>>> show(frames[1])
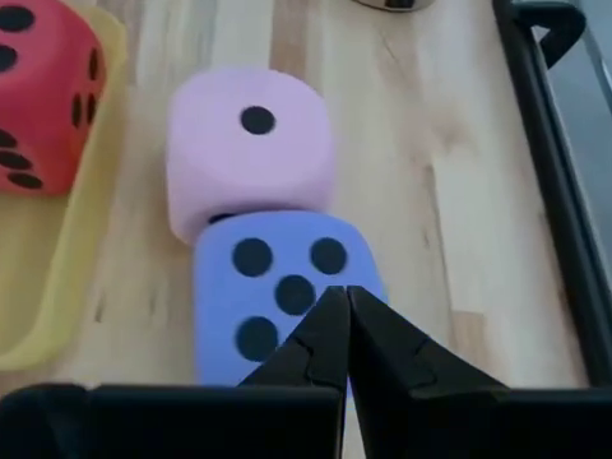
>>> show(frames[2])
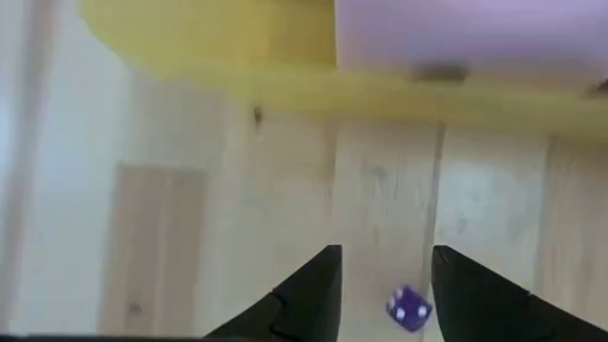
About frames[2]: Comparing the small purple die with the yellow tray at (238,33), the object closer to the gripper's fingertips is the small purple die.
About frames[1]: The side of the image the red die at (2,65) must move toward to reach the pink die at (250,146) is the right.
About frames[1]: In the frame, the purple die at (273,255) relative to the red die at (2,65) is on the right.
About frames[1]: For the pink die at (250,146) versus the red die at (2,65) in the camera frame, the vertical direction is down.
